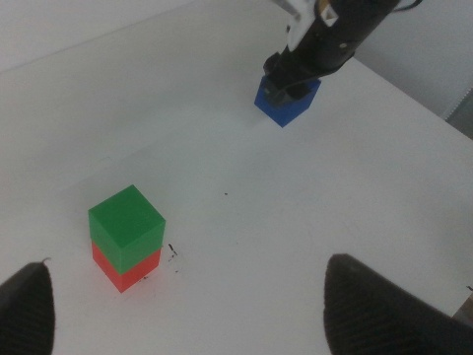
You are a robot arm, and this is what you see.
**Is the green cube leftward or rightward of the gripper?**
Left

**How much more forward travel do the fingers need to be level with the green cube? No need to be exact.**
26 centimeters

